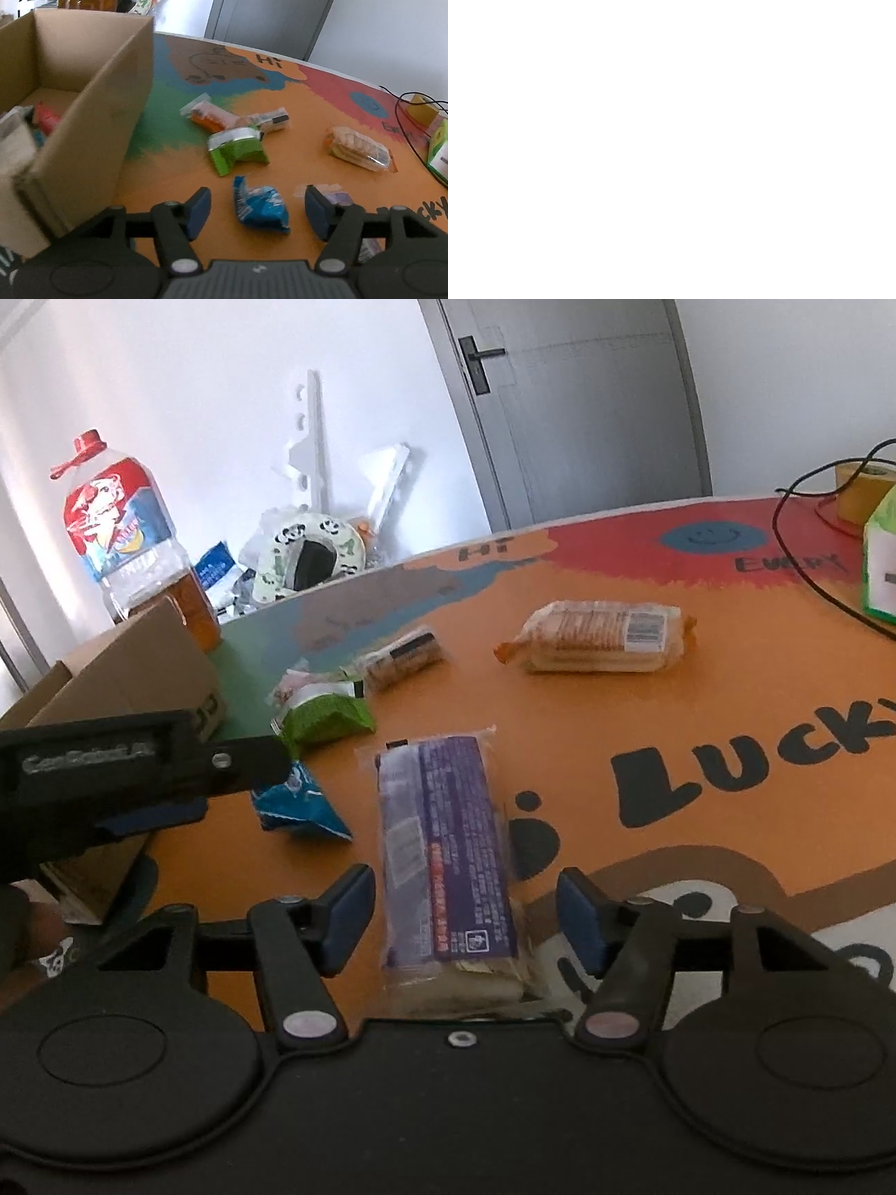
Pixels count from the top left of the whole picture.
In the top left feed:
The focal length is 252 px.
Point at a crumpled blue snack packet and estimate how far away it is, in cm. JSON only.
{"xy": [262, 207], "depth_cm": 17.8}
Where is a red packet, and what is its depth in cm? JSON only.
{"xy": [47, 118], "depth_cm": 12.4}
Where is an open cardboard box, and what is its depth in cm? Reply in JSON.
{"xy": [93, 116], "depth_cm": 10.2}
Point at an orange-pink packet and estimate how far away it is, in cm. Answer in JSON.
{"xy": [211, 115], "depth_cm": 25.6}
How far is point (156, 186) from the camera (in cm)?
19.1
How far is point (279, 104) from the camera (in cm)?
36.0
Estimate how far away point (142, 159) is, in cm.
20.7
